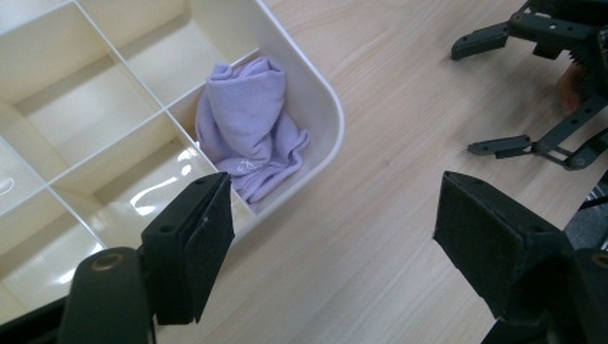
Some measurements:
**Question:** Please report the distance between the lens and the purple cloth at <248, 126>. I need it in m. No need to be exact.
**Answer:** That's 0.15 meters.

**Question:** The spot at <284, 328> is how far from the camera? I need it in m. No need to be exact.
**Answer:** Roughly 0.20 meters from the viewpoint.

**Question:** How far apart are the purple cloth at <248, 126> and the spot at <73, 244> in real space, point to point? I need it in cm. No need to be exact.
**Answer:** Looks like 11 centimeters.

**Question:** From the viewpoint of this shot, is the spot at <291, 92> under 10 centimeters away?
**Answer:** No

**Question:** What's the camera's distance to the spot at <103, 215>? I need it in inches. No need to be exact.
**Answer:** Approximately 7 inches.

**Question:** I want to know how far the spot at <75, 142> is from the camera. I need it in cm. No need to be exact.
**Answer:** It's 17 centimeters away.

